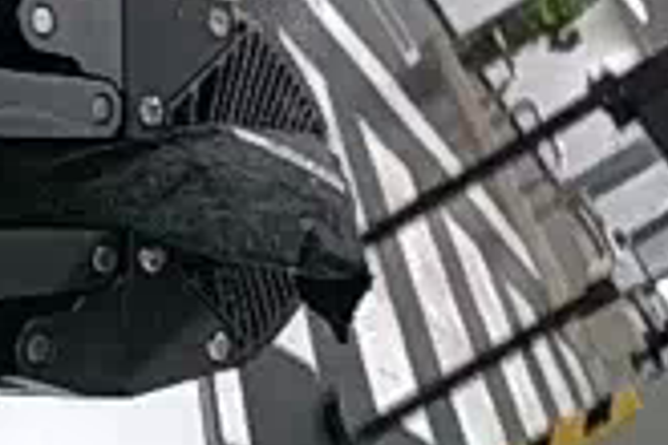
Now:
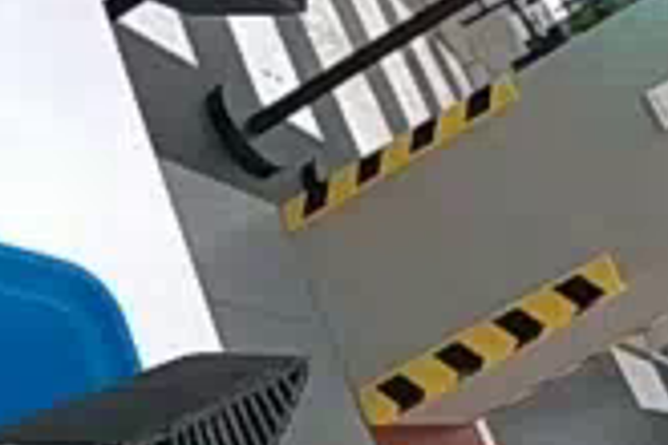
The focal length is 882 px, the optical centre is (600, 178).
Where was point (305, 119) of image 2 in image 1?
[420, 423]
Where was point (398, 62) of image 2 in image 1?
[518, 363]
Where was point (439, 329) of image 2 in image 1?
out of view
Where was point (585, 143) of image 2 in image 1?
out of view
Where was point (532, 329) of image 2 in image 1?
out of view
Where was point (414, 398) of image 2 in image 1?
out of view
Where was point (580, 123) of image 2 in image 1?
out of view
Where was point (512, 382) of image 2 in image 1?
out of view
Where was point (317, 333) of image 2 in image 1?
out of view
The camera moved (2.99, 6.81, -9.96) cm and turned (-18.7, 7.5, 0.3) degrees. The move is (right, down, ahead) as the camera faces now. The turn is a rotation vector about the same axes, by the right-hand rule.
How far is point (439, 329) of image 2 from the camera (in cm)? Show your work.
Match in image 1: out of view, so can't triangulate
Depth by eye ≈ 240.0 cm
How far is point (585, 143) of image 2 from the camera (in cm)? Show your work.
Match in image 1: out of view, so can't triangulate
Depth by eye ≈ 245.6 cm
